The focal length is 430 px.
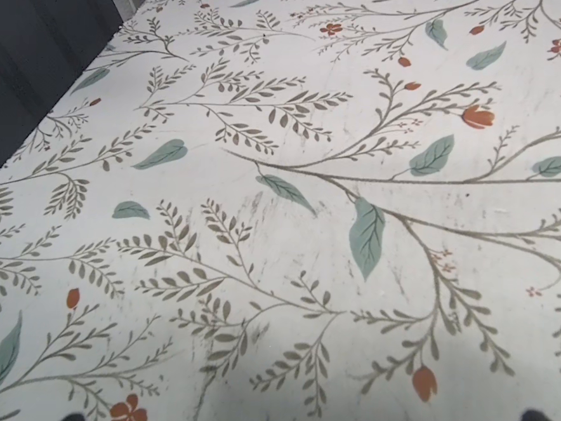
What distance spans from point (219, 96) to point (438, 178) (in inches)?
5.83

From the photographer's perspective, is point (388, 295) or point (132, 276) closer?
point (388, 295)

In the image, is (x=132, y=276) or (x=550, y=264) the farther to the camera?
(x=132, y=276)

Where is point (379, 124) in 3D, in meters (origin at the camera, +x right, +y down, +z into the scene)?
(0.054, -0.044, 0.228)

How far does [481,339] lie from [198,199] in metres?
0.144

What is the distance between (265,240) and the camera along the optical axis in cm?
19.8

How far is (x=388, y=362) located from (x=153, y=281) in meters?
0.108

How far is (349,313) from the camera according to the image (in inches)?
6.62

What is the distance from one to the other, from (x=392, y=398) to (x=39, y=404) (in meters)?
0.136

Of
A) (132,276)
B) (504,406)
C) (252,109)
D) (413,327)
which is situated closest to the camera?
(504,406)

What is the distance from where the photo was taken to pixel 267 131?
245 mm

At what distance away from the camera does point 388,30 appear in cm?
28.1

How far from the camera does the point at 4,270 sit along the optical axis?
22.4 cm

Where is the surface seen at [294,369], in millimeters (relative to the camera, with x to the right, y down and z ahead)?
(5, 55, 160)

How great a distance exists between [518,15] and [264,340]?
0.796ft

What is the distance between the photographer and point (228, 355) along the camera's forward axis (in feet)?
0.555

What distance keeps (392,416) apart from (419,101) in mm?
154

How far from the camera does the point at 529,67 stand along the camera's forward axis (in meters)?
0.229

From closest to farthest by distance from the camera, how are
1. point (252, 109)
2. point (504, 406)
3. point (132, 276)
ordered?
point (504, 406) → point (132, 276) → point (252, 109)

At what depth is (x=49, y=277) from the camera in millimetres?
214

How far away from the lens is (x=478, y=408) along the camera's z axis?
13.8cm

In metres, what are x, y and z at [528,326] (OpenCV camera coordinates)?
(0.088, 0.039, 0.149)

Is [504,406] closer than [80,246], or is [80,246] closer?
[504,406]
